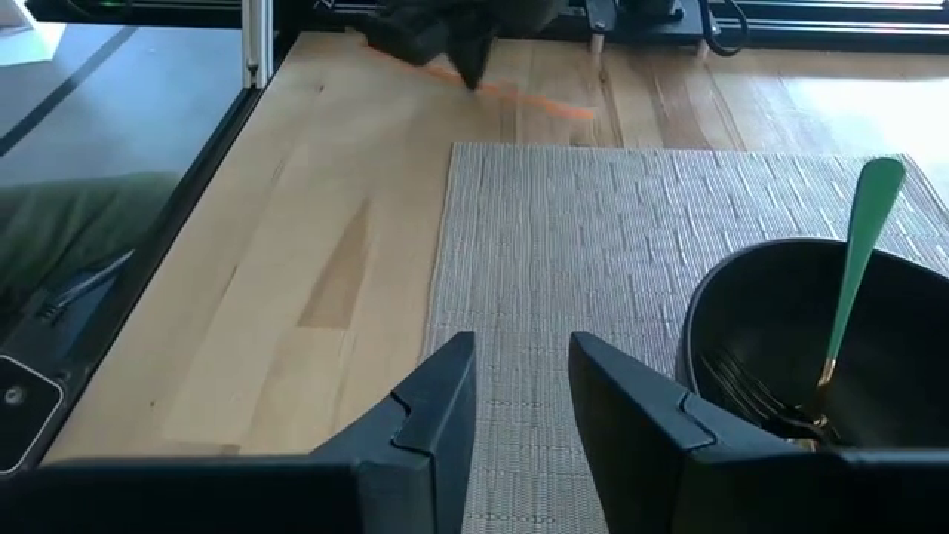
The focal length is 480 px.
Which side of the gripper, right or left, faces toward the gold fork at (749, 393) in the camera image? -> Right.
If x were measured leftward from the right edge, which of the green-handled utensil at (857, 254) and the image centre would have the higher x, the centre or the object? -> The centre.
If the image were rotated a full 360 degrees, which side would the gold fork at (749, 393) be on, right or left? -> Right.
